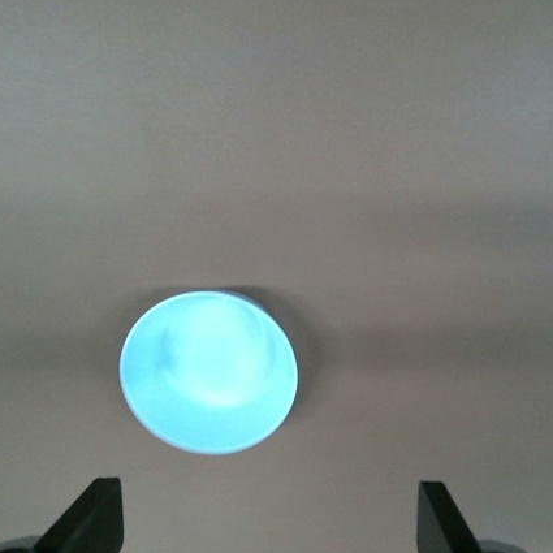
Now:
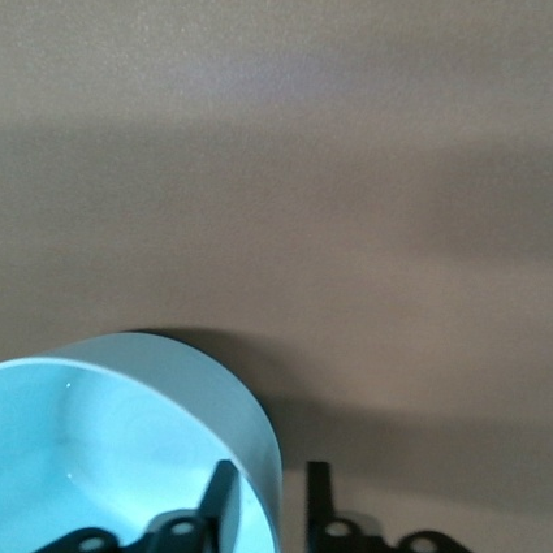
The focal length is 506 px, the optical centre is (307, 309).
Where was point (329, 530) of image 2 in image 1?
on the gripper
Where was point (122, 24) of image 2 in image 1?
[210, 152]
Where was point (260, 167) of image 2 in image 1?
[272, 210]
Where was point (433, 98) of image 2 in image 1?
[342, 181]
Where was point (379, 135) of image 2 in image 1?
[321, 196]
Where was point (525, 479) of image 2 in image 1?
[395, 343]
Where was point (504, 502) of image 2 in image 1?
[388, 356]
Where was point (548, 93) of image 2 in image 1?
[384, 178]
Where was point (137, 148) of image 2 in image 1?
[214, 204]
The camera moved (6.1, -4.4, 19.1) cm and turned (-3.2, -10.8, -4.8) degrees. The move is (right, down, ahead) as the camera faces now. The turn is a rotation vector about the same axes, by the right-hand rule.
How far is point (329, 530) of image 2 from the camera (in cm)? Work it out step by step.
In image 1: it moves with the camera, so can't triangulate
Estimated depth ~ 11.8 cm
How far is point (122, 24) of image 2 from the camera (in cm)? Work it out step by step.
In image 1: (210, 152)
Lens distortion: small
With the camera's turn undone = (210, 152) rotated by (3.2, 10.8, 4.8) degrees = (320, 119)
Disparity in x = 320 - 122 = 198 px
Pixels from centre = 320 - 307 = 13 px
Depth = (focal length * move right - pixels from centre * move ahead) / disparity = (506 * 6.1 - 13 * 19.1) / 198 = (3086.6 - 248.3) / 198 = 2838.3 / 198 = 14.3 cm
